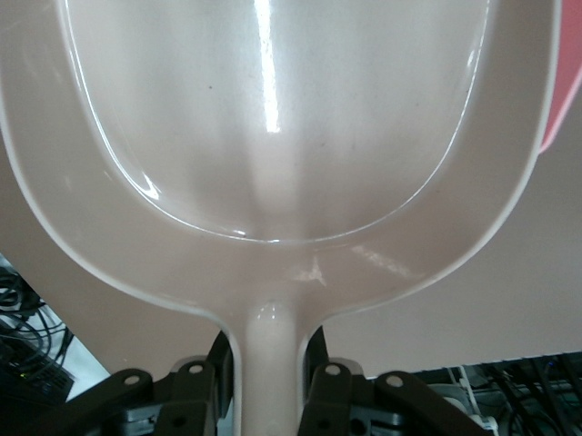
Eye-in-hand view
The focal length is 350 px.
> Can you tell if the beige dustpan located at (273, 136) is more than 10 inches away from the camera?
no
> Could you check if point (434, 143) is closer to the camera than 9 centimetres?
no
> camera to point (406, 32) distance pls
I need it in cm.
roughly 17.9 centimetres
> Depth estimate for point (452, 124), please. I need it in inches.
roughly 7.4 inches
